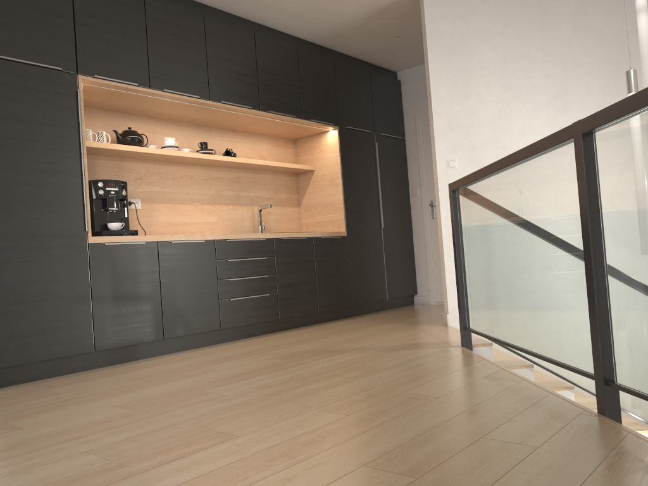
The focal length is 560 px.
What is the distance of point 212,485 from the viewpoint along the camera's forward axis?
154cm

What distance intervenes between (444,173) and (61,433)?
3260 millimetres

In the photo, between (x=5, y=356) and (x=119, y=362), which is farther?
(x=119, y=362)

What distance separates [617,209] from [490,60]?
306 cm

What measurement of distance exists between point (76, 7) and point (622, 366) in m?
3.69

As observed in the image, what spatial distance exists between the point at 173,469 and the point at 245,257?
2932mm

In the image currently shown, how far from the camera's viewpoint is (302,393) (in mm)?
2524

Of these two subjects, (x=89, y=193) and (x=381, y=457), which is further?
(x=89, y=193)

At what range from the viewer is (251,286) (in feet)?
15.0

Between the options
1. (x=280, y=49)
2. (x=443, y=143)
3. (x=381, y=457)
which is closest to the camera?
(x=381, y=457)

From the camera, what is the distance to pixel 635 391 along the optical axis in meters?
1.73

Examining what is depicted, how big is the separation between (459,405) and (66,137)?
2.85 metres

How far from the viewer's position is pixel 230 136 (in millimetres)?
5295

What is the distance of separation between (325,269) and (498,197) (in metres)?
2.71

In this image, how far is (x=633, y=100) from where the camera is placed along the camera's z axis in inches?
63.4

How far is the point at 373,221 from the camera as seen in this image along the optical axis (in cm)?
589

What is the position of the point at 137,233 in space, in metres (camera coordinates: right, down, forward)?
(-1.29, -0.07, 3.87)

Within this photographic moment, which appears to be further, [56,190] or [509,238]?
[56,190]

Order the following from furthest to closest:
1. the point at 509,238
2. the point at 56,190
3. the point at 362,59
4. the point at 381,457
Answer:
1. the point at 362,59
2. the point at 56,190
3. the point at 509,238
4. the point at 381,457

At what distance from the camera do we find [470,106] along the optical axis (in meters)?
4.46

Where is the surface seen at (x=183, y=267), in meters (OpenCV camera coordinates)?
(-1.03, 0.18, 4.10)

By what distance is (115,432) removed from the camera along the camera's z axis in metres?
2.12

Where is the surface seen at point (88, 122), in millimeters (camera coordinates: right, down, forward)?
(-1786, -916, 4262)
